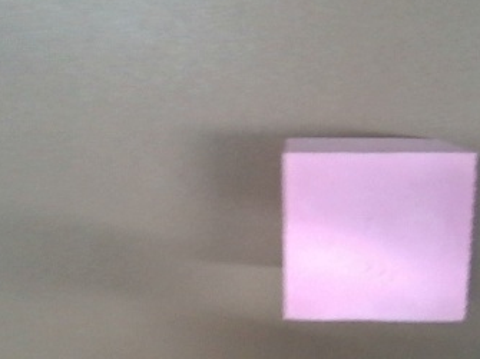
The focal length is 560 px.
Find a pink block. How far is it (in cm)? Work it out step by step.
Location: (377, 208)
Opposite edges: (284, 230), (470, 230)
Apparent size = 470 - 284 = 186 px
Actual size: about 6.3 cm
Distance = focal length * actual size / apparent size = 560 * 6.3 / 186 = 19.0 cm
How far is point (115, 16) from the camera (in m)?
0.230
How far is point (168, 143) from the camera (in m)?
0.242
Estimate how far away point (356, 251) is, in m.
0.190
